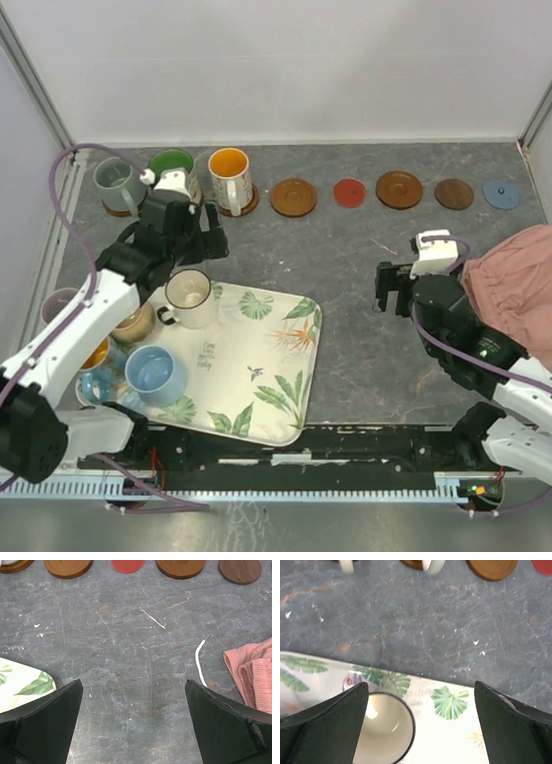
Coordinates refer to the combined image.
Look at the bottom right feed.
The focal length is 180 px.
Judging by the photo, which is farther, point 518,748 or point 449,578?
point 449,578

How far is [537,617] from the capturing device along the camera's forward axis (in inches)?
14.41

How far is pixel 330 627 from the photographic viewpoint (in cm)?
29.6

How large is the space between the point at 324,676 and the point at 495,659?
0.30m

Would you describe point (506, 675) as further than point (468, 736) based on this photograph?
Yes

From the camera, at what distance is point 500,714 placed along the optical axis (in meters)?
0.10

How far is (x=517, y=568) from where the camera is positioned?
1.177ft

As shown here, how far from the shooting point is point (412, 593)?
1.052 feet

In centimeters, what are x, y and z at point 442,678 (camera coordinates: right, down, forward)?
(4.7, 2.9, 32.8)

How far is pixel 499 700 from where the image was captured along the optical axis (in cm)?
9.9

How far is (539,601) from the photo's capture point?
0.37 metres

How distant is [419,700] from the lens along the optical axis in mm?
314

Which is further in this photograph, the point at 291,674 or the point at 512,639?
the point at 512,639

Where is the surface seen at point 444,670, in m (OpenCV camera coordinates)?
(0.053, 0.016, 0.330)

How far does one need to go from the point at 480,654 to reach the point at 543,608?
0.574ft

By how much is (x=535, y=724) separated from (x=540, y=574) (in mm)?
424

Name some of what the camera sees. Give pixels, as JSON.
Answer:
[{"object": "cream cup", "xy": [387, 729]}]

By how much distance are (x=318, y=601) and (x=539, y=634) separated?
41.8 cm
